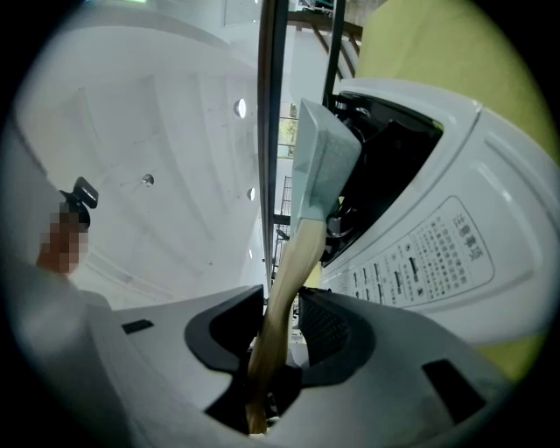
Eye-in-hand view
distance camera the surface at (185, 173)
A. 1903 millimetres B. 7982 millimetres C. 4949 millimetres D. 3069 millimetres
D
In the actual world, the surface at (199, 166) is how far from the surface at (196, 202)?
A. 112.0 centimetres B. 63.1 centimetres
A
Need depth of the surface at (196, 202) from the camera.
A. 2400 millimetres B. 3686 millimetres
B
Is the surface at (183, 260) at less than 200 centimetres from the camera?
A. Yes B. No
B
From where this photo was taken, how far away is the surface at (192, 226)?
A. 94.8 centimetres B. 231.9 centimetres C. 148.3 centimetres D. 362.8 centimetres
D
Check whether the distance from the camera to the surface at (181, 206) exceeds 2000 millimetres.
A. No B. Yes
B
